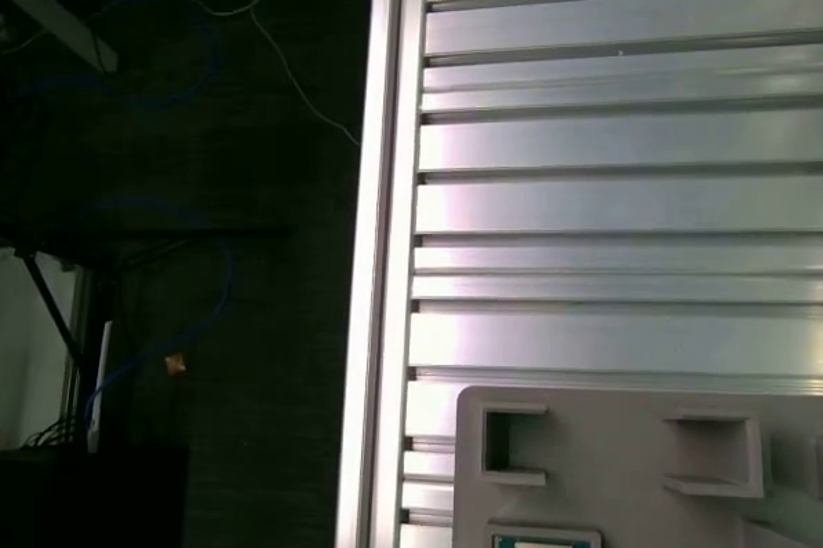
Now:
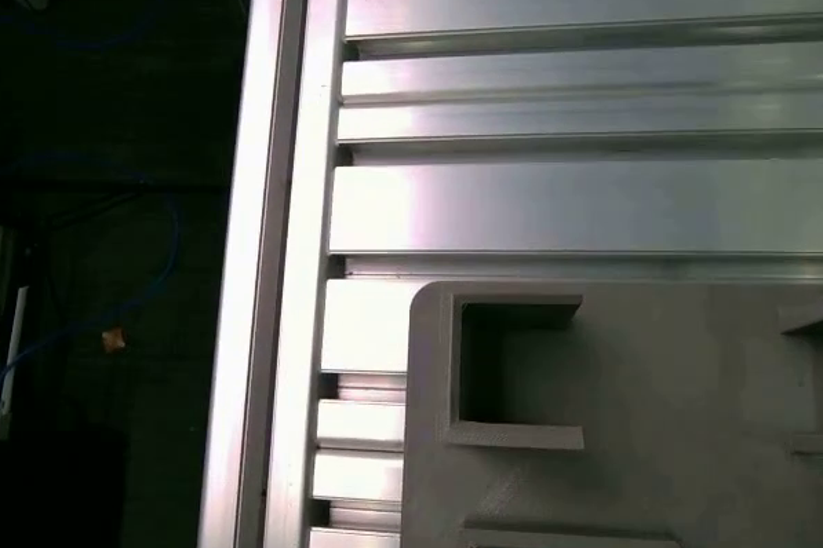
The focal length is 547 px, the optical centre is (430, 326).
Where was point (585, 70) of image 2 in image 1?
[557, 258]
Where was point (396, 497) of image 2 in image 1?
[450, 508]
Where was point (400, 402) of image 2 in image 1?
[451, 453]
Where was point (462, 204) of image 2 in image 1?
[485, 338]
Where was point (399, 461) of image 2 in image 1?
[451, 488]
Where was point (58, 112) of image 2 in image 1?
[126, 164]
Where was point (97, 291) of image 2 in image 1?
[160, 321]
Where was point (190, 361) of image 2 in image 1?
[243, 383]
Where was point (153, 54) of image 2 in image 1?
[208, 112]
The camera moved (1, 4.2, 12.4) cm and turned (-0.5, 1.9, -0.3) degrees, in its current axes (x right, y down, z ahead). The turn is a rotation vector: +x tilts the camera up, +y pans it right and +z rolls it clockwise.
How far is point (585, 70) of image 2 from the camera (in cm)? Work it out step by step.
Same point in image 1: (557, 258)
Lens distortion: small
With the camera's turn undone = (557, 258) rotated by (0.5, -1.9, 0.3) degrees = (539, 254)
Parallax in y = 254 - 70 = 184 px
Pixels from centre = 254 - 326 = -72 px
Depth = (focal length * move down - pixels from centre * move ahead) / parallax = (547 * 4.2 - (-72) * 12.4) / 184 = (2297.4 - (-892.8)) / 184 = 3190.2 / 184 = 17.3 cm
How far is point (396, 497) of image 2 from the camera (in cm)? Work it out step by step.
Same point in image 1: (450, 508)
Lens distortion: small
With the camera's turn undone = (450, 508) rotated by (0.5, -1.9, 0.3) degrees = (431, 503)
Parallax in x = 431 - 396 = 35 px
Pixels from centre = 431 - 430 = 1 px
Depth = (focal length * move right - pixels from centre * move ahead) / parallax = (547 * 1 - 1 * 12.4) / 35 = (547 - 12.4) / 35 = 534.6 / 35 = 15.3 cm
